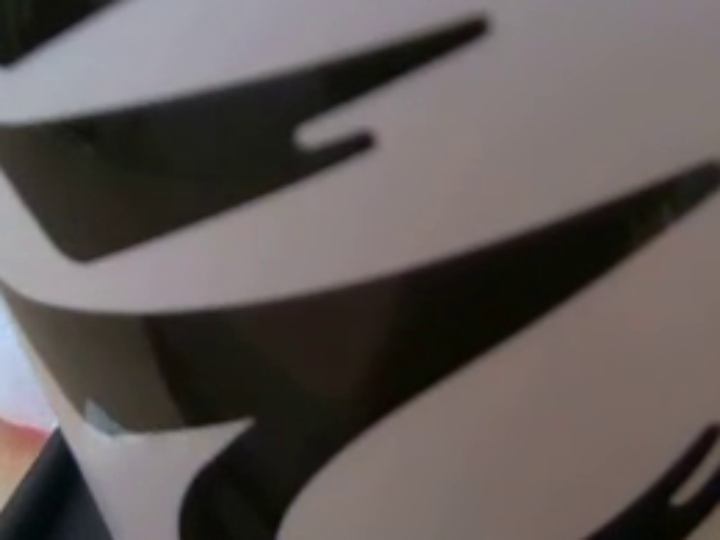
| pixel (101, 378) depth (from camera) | 6 cm |
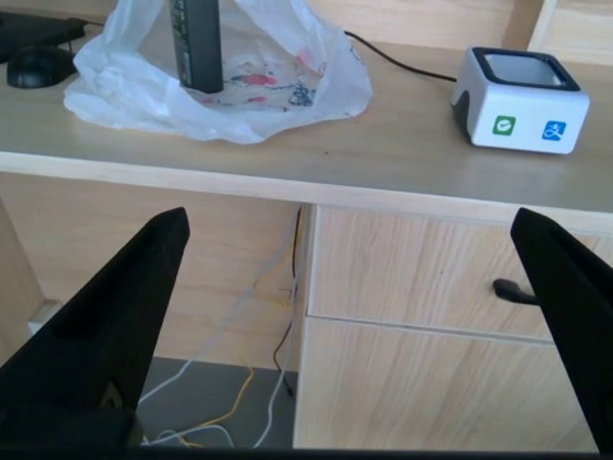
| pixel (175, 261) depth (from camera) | 12 cm |
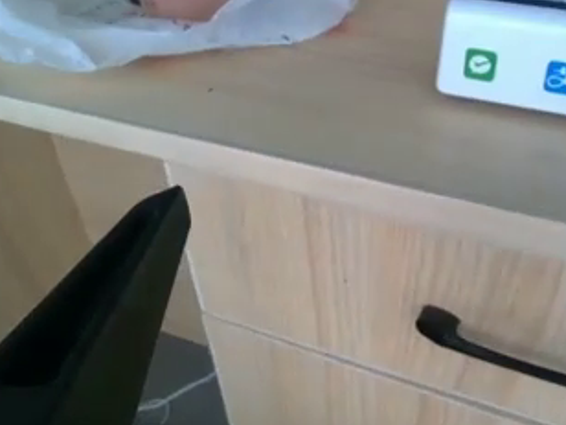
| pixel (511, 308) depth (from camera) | 31 cm |
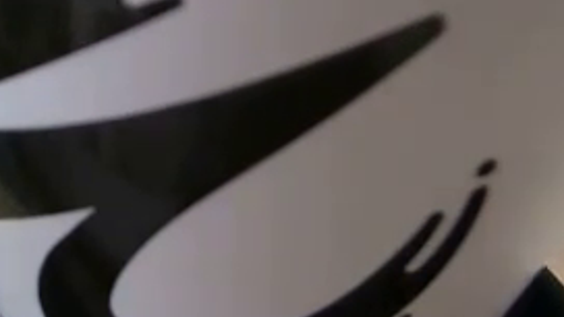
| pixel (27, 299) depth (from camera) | 6 cm |
